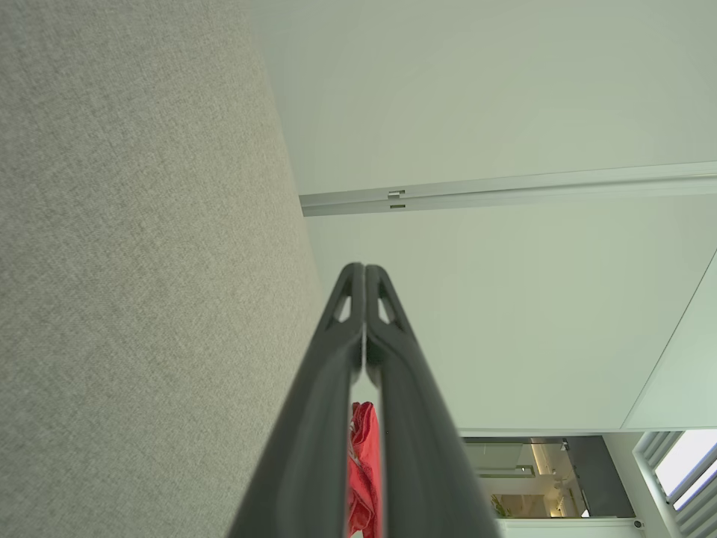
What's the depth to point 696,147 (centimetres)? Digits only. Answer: 68.6
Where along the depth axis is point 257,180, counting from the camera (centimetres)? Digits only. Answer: 31.5
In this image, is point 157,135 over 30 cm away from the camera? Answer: no
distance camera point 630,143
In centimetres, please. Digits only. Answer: 68.9
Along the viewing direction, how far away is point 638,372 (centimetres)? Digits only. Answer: 107.9
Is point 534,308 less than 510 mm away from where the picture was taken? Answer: no
